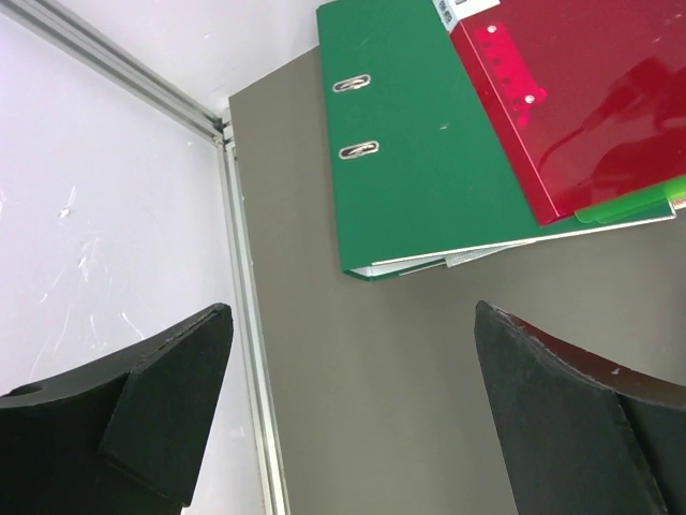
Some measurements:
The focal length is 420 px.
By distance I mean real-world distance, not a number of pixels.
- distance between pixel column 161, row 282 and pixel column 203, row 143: 25.2 cm
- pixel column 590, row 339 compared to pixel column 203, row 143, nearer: pixel column 590, row 339
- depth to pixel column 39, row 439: 6.0 cm
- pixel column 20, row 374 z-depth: 33.5 cm
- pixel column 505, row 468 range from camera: 36.6 cm
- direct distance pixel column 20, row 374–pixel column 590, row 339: 47.6 cm
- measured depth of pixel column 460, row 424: 39.0 cm
